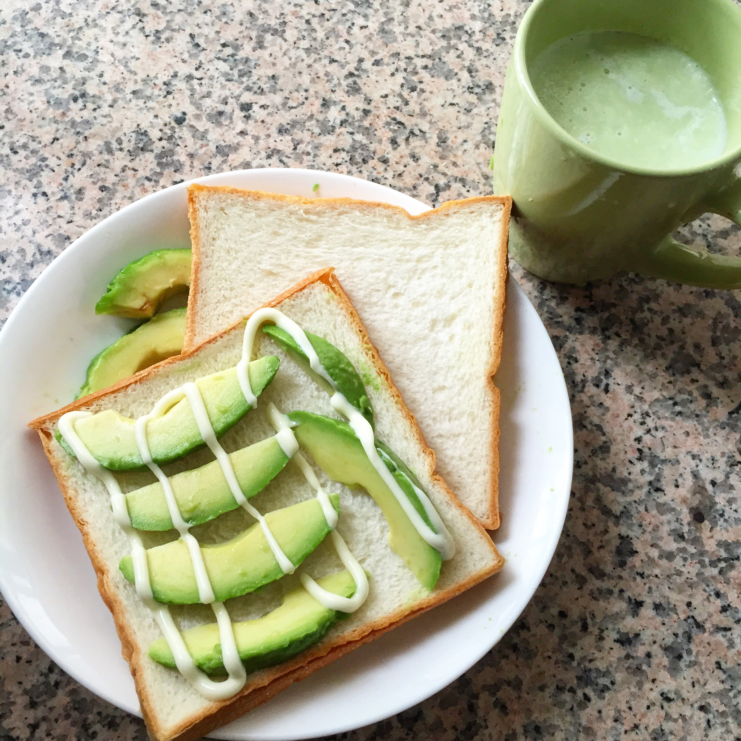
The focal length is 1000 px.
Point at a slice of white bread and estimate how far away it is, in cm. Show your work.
Position in the image: (391, 295)
Edges: (193, 185), (498, 393)
Size in the image = sqrt((498 - 193)**2 + (393 - 185)**2) = 369 px
Real size ~ 13.8 cm
Distance = focal length * real size / size in the image = 1000 * 13.8 / 369 = 37.4 cm
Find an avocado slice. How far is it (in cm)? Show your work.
Position in the image: (174, 422)
Edges: (70, 453), (276, 371)
Size in the image = sqrt((276 - 70)**2 + (453 - 371)**2) = 222 px
Real size ~ 7.6 cm
Distance = focal length * real size / size in the image = 1000 * 7.6 / 222 = 34.2 cm
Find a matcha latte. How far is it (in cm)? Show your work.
Position in the image: (631, 99)
Edges: (535, 59), (724, 138)
Size in the image = sqrt((724 - 535)**2 + (138 - 59)**2) = 205 px
Real size ~ 7.1 cm
Distance = focal length * real size / size in the image = 1000 * 7.1 / 205 = 34.6 cm
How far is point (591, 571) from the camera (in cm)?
37.7
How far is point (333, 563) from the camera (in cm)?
34.4
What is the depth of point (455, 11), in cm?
44.0
